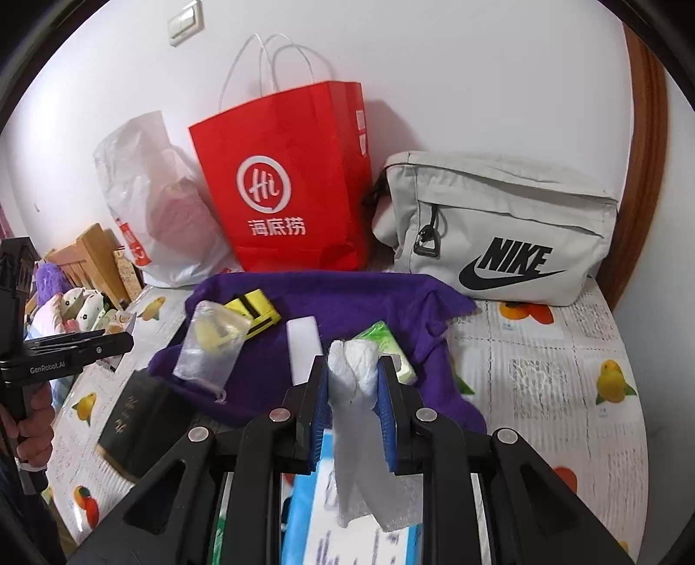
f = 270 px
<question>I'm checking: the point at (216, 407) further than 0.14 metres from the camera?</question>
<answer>yes</answer>
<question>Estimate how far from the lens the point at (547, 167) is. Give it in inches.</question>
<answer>~10.3 inches</answer>
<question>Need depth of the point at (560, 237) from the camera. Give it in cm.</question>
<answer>~24.4 centimetres</answer>
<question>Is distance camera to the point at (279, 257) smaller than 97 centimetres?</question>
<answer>yes</answer>
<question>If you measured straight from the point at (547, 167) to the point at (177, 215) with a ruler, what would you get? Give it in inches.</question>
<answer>~22.0 inches</answer>
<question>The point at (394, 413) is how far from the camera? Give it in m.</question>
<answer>~0.079 metres</answer>
